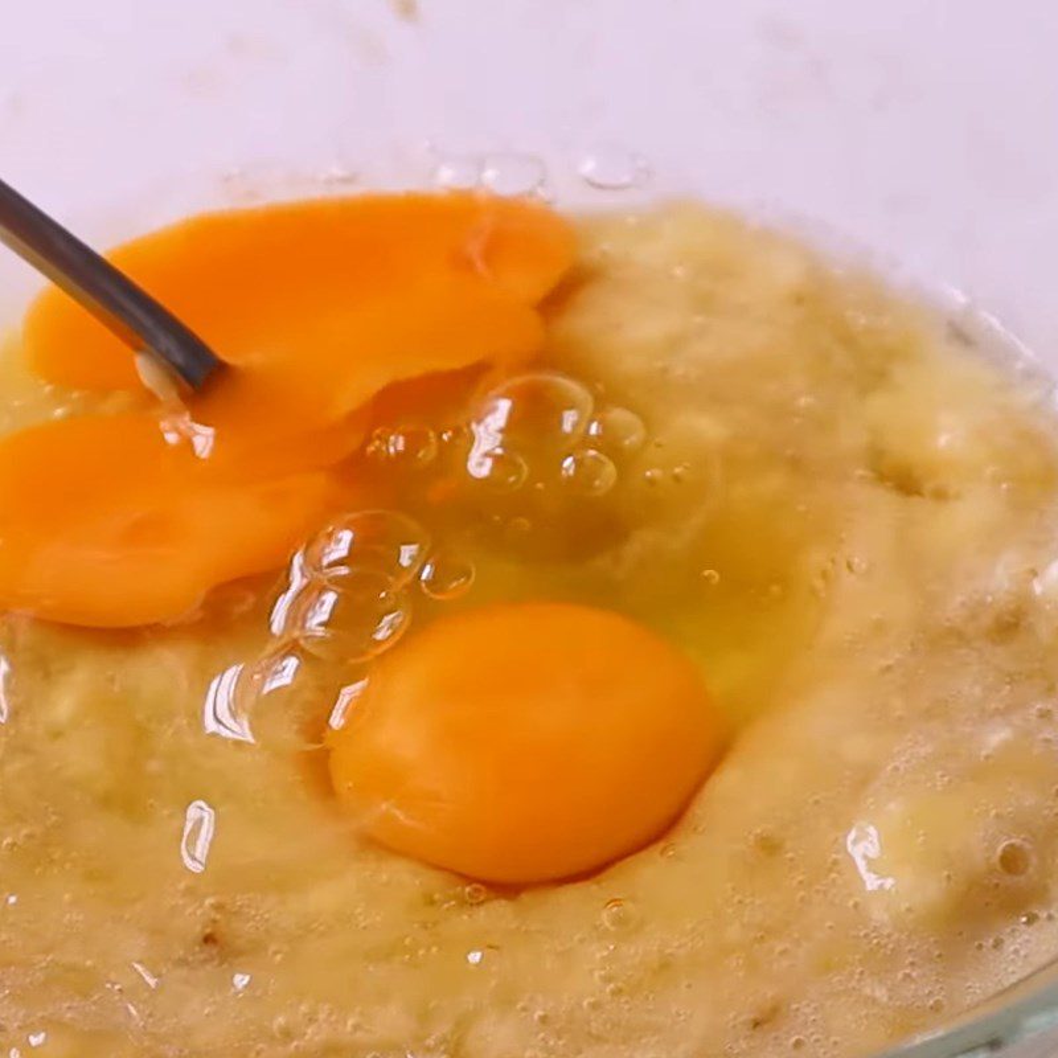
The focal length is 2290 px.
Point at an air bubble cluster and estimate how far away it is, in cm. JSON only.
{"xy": [397, 557], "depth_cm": 24.2}
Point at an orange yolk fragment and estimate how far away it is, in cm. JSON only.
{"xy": [325, 306], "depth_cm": 25.1}
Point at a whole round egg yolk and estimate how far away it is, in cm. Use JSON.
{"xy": [525, 743], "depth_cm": 22.1}
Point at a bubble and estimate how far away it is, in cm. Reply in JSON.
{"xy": [369, 546], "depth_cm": 24.2}
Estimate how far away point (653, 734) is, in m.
0.223
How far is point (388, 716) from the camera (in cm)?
22.6
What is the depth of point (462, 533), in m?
0.245
